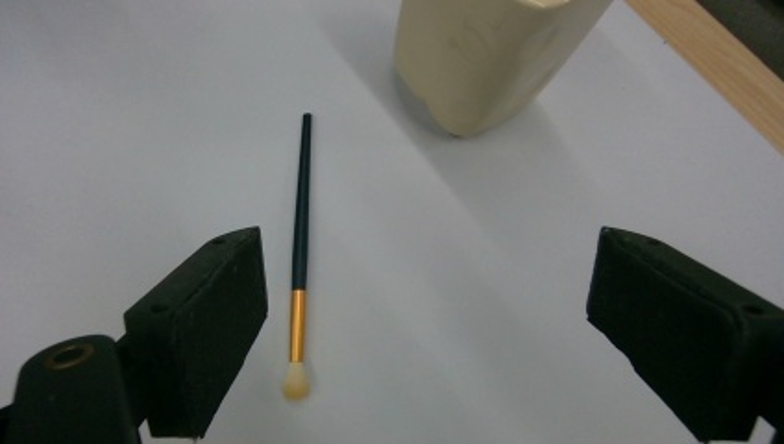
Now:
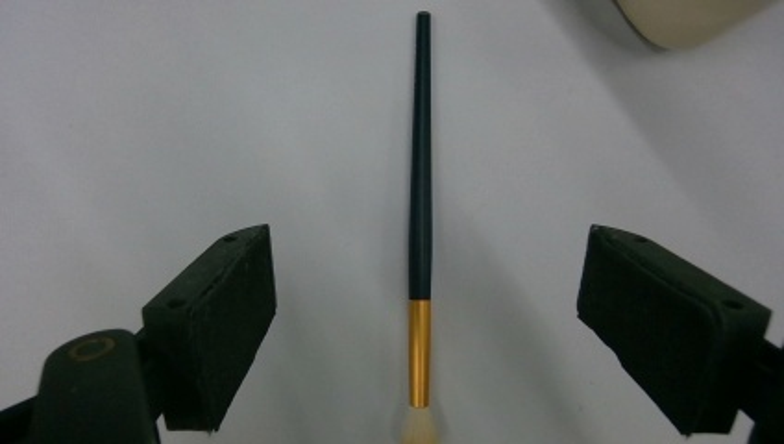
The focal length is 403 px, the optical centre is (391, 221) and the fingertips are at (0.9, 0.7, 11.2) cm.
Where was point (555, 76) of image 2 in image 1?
[392, 151]
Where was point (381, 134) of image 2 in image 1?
[277, 185]
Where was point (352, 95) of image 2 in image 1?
[258, 162]
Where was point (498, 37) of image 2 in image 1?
[356, 129]
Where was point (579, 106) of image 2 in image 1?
[407, 169]
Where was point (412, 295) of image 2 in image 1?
[293, 287]
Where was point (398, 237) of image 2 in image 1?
[286, 250]
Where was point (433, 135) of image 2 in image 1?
[312, 187]
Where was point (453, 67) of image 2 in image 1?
[326, 146]
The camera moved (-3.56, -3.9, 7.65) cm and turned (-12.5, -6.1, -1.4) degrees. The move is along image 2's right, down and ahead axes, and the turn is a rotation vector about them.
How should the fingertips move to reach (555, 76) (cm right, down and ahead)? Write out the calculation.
Same point in image 1: (392, 151)
Lens distortion: small
Without the rotation = (392, 151) rotated by (12.5, 6.1, 1.4) degrees = (440, 55)
Disparity in x = 440 - 555 = -115 px
Pixels from centre = 440 - 391 = 49 px
Depth = (focal length * move right - pixels from centre * move ahead) / disparity = (403 * (-3.56) - 49 * 7.65) / (-115) = (-1434.68 - 374.85) / (-115) = -1809.53 / (-115) = 15.7 cm
Right of the camera = (x - centre x) * depth / focal length = (555 - 391) * 15.7 / 403 = 6.4 cm
Down from the camera = (y - centre y) * depth / focal length = (76 - 221) * 15.7 / 403 = -5.6 cm
Offset = (right, down, depth) - fingertips = (6.4, -5.6, 15.7) - (0.9, 0.7, 11.2) = (5.5, -6.3, 4.5) cm
Between the fingers? no
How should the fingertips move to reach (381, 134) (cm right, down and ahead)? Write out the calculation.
Same point in image 1: (277, 185)
Lens distortion: small
Without the rotation = (277, 185) rotated by (12.5, 6.1, 1.4) degrees = (320, 93)
Disparity in x = 320 - 381 = -61 px
Pixels from centre = 320 - 391 = -71 px
Depth = (focal length * move right - pixels from centre * move ahead) / disparity = (403 * (-3.56) - (-71) * 7.65) / (-61) = (-1434.68 - (-543.15)) / (-61) = -891.53 / (-61) = 14.6 cm
Right of the camera = (x - centre x) * depth / focal length = (381 - 391) * 14.6 / 403 = -0.4 cm
Down from the camera = (y - centre y) * depth / focal length = (134 - 221) * 14.6 / 403 = -3.2 cm
Offset = (right, down, depth) - fingertips = (-0.4, -3.2, 14.6) - (0.9, 0.7, 11.2) = (-1.3, -3.9, 3.4) cm
Between the fingers? no
